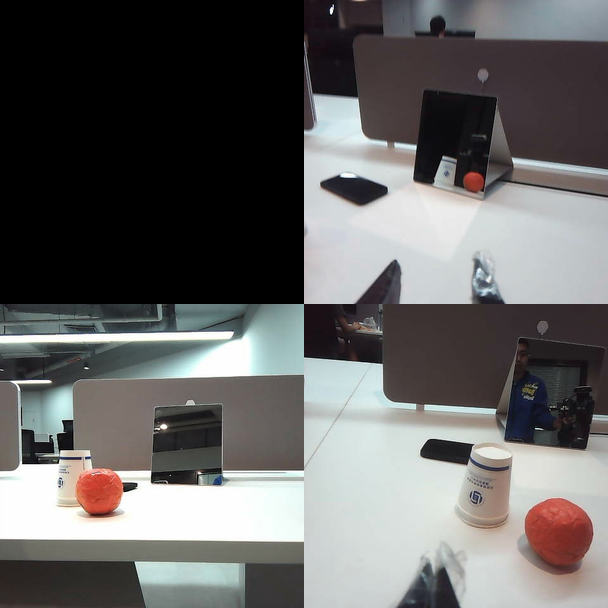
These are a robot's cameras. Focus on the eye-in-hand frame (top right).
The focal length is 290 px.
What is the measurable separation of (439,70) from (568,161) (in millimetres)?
447

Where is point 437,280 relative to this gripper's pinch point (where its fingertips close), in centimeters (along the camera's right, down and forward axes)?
(-2.1, 15.3, 33.2)

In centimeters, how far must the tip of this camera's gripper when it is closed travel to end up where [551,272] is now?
40.9

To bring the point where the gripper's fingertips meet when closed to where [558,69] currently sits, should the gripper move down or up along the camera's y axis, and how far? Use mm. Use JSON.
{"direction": "up", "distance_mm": 246}

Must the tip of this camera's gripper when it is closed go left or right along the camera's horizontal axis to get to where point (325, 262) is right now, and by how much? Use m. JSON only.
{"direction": "left", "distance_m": 0.201}

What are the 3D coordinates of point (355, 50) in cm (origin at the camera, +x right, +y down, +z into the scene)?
(-30.5, -30.7, 89.1)

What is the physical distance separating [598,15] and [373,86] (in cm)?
394.7

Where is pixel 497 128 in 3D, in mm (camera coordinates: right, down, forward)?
(94, -53, 660)

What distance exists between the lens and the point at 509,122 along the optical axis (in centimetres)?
81.7

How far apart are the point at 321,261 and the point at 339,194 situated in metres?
0.219

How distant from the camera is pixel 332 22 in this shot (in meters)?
4.549

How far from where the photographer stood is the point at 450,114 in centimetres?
68.1

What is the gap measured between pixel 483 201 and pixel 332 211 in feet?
1.047

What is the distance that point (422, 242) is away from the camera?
51.3 centimetres

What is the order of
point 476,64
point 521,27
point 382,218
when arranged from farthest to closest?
point 521,27
point 476,64
point 382,218

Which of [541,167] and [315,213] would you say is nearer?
[315,213]

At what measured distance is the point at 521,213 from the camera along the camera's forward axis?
23.76 inches

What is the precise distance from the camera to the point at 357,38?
874 millimetres

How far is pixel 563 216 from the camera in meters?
0.594

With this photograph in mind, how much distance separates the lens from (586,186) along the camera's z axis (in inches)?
28.42

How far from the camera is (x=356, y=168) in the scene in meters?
0.813

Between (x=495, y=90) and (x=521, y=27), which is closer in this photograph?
(x=495, y=90)

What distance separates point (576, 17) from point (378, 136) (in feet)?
12.776

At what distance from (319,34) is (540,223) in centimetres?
229.0

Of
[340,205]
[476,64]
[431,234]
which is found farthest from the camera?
[476,64]

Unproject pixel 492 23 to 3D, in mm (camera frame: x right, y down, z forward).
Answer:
(537, -1889, 4238)

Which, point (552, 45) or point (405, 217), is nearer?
point (405, 217)
